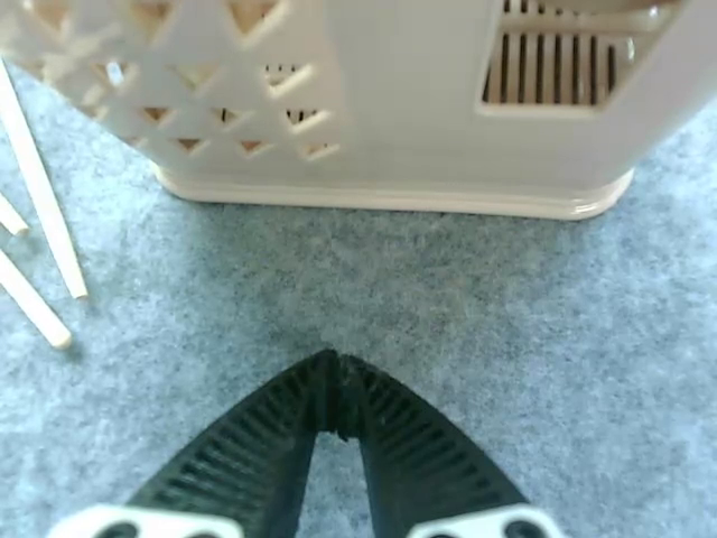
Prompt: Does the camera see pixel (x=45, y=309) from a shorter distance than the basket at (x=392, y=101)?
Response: nope

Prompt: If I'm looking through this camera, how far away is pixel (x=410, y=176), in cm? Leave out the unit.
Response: 13.0

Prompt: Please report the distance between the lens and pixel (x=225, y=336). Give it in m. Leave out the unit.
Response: 0.147

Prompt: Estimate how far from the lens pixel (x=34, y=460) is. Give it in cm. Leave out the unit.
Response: 14.4

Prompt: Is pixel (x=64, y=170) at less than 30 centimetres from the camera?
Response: yep

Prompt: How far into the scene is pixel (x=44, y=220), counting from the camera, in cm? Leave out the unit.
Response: 15.9

